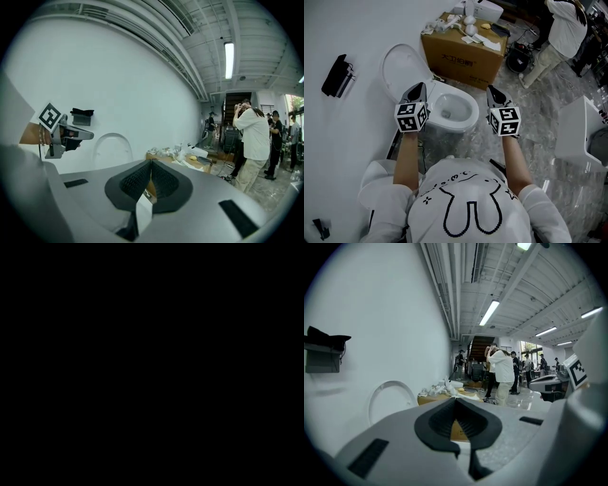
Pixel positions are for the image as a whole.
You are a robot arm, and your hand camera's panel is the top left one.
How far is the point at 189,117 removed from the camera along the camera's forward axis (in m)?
2.243

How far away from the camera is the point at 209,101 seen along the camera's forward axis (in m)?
3.188

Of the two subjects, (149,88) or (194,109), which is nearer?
(149,88)

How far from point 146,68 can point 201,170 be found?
5.127ft

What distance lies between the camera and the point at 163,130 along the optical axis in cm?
129.8

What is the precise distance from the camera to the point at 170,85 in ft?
4.846

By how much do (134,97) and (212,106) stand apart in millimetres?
4983

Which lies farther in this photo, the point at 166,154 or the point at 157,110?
the point at 157,110

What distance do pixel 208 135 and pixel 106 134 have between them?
12.224 feet

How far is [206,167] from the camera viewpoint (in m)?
0.617

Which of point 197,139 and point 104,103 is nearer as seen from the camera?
point 104,103

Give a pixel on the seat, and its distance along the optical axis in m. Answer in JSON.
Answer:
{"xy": [111, 147], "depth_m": 0.561}

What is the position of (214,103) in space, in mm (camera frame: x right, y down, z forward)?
(3454, -1116, 3235)

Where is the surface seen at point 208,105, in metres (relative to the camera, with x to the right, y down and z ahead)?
(3.396, -1.094, 3.666)

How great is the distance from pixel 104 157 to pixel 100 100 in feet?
1.841

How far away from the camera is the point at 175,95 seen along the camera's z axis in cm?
158.8

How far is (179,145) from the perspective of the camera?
1.351 m

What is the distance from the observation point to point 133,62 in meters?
0.855
